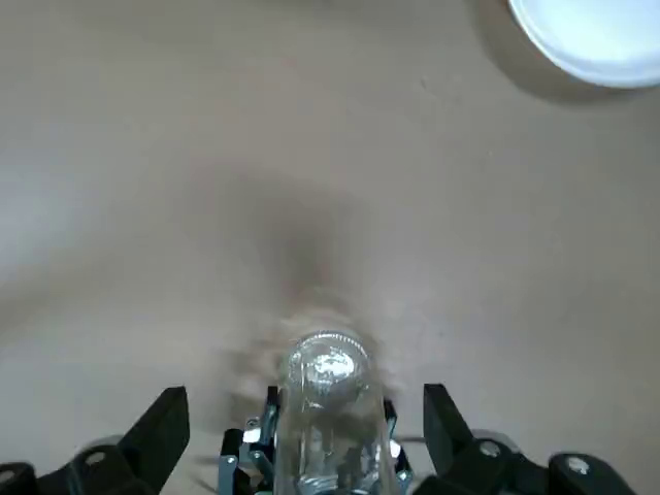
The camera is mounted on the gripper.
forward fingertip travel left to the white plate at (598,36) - 13 cm
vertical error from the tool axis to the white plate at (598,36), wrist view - 18 cm up
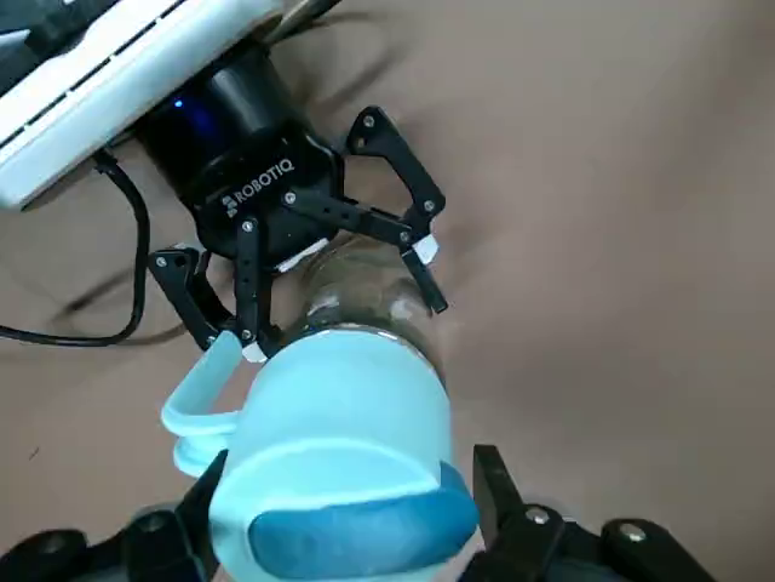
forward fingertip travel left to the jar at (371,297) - 5 cm
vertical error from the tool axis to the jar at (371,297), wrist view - 5 cm up
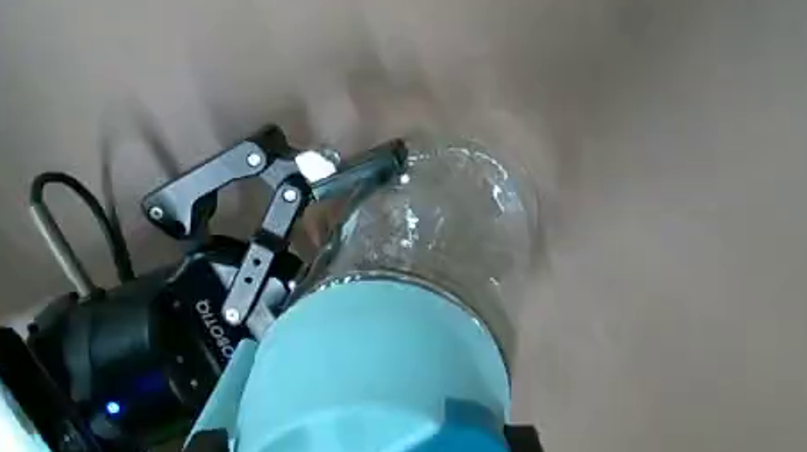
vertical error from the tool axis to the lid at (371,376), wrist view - 2 cm up
